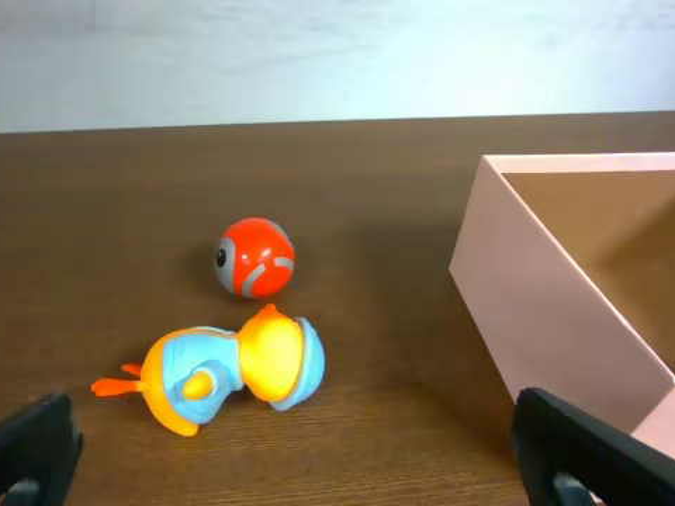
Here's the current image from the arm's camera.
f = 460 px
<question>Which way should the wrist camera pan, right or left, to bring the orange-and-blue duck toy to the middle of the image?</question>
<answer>left</answer>
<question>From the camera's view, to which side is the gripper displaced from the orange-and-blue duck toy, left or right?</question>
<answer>right</answer>
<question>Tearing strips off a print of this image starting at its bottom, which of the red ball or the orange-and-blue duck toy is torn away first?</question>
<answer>the orange-and-blue duck toy</answer>
